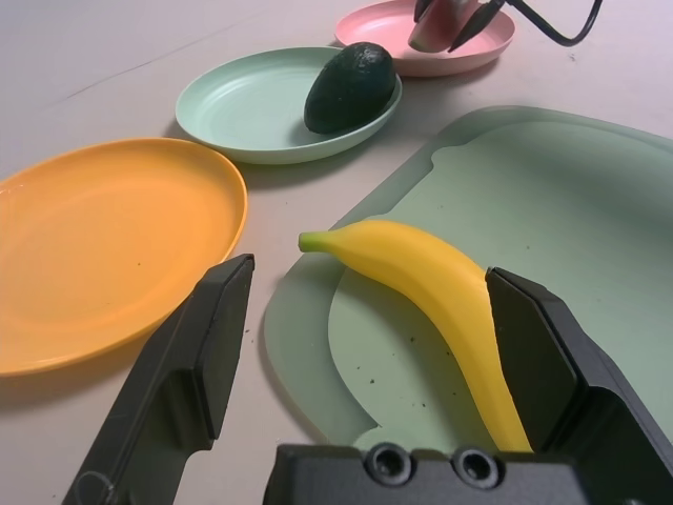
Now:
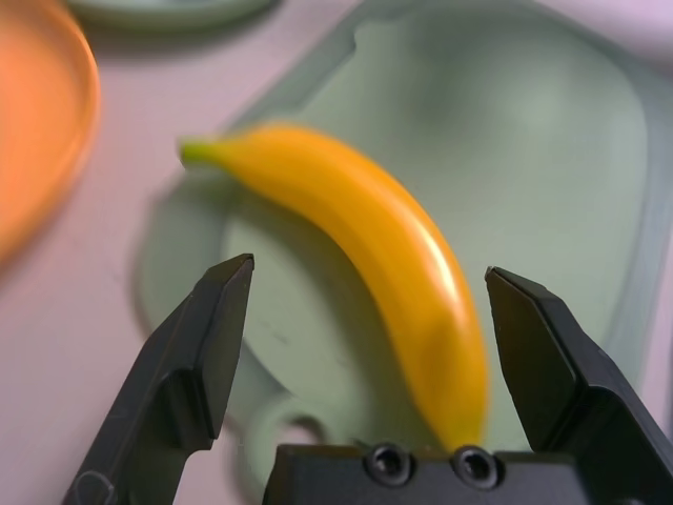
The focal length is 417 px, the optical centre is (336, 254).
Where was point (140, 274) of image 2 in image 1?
[268, 331]
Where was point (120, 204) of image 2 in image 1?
[257, 283]
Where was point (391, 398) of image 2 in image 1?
[467, 435]
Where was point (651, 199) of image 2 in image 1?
out of view
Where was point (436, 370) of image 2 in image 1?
[503, 402]
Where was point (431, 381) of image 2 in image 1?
[499, 412]
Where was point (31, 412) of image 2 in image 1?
hidden
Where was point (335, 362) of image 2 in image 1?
[417, 401]
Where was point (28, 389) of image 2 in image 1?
hidden
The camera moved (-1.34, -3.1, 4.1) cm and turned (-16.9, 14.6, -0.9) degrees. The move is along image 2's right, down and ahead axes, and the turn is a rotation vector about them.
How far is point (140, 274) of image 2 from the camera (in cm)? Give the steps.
Match in image 1: (268, 331)
Lens distortion: small
Corrected for the turn = (268, 331) rotated by (16.9, -14.6, 0.9) degrees = (152, 205)
Parallax in y = 205 - 274 = -69 px
Pixels from centre = 205 - 254 = -49 px
Depth = (focal length × move down - pixels from centre × move ahead) / parallax = (417 × (-3.1) - (-49) × 4.1) / (-69) = (-1292.7 - (-200.9)) / (-69) = -1091.8 / (-69) = 15.8 cm
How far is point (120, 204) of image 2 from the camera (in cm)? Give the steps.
Match in image 1: (257, 283)
Lens distortion: small
Corrected for the turn = (257, 283) rotated by (16.9, -14.6, 0.9) degrees = (135, 152)
Parallax in y = 152 - 204 = -52 px
Pixels from centre = 152 - 254 = -102 px
Depth = (focal length × move down - pixels from centre × move ahead) / parallax = (417 × (-3.1) - (-102) × 4.1) / (-52) = (-1292.7 - (-418.2)) / (-52) = -874.5 / (-52) = 16.8 cm
